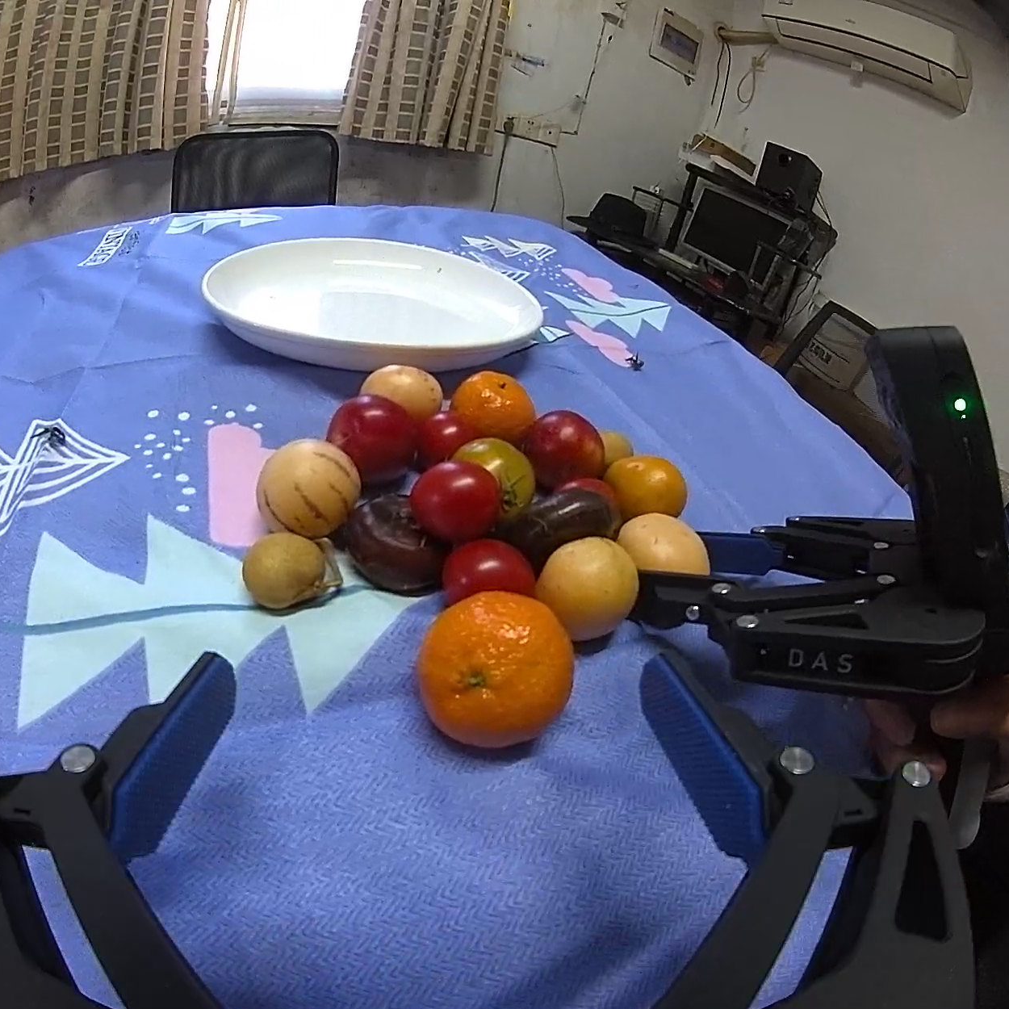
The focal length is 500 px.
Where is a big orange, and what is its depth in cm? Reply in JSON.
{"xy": [496, 661], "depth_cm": 12.6}
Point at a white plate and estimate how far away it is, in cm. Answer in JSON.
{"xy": [325, 300], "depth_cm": 36.8}
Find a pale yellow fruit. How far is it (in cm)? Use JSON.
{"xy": [586, 584], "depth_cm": 15.8}
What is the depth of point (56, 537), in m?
0.16
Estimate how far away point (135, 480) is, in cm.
19.9
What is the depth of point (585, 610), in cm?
15.8
